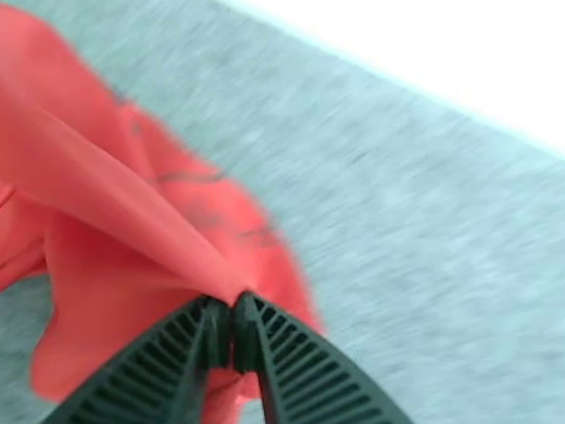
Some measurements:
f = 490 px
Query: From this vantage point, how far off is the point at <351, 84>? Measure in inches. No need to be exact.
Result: 15 in
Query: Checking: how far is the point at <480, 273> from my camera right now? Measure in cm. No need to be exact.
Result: 32 cm
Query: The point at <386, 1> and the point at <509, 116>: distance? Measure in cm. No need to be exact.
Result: 13 cm
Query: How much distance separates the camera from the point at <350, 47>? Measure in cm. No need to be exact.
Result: 40 cm
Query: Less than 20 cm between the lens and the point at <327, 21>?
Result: no
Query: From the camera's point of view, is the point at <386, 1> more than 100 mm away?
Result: yes
